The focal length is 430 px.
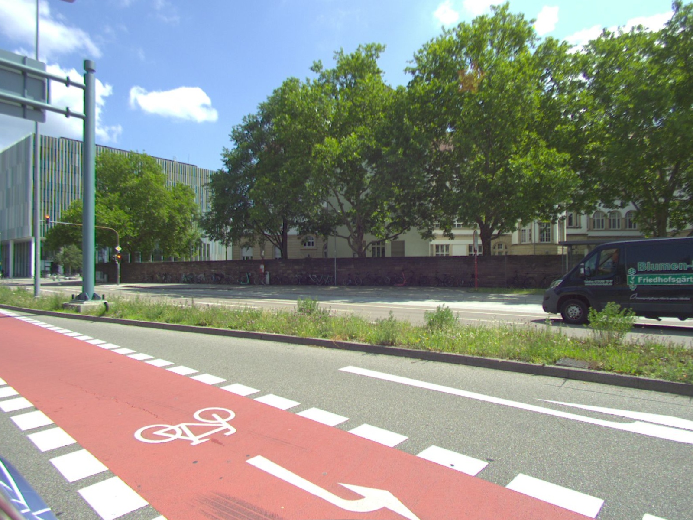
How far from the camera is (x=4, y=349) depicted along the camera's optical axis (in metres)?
7.85

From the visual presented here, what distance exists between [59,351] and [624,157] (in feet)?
82.2

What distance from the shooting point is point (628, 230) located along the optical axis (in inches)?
2387

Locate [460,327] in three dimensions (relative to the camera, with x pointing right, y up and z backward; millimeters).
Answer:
(2157, -1247, -8186)

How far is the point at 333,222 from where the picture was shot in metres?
36.3

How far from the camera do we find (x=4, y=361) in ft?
22.5

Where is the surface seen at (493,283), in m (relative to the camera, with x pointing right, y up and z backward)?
(10.23, -1.58, -29.98)

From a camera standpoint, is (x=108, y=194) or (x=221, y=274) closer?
(x=221, y=274)

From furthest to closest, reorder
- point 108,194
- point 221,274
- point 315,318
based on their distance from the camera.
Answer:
1. point 108,194
2. point 221,274
3. point 315,318

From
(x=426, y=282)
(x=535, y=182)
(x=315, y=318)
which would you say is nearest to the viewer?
(x=315, y=318)

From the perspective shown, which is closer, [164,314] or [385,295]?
[164,314]

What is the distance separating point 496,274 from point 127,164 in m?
45.0

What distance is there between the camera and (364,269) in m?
34.2

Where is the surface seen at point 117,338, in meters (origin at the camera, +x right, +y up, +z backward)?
(-4.68, -1.55, -8.87)

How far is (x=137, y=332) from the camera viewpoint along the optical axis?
9.48m

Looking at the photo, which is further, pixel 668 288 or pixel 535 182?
pixel 535 182

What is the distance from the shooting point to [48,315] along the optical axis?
42.4 feet

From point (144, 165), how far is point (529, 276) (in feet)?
151

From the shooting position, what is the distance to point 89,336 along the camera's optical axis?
914 centimetres

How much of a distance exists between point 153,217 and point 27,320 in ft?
132

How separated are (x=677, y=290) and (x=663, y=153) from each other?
21.0 m

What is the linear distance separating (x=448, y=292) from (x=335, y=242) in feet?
69.7

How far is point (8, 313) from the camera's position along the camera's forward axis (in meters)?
14.4
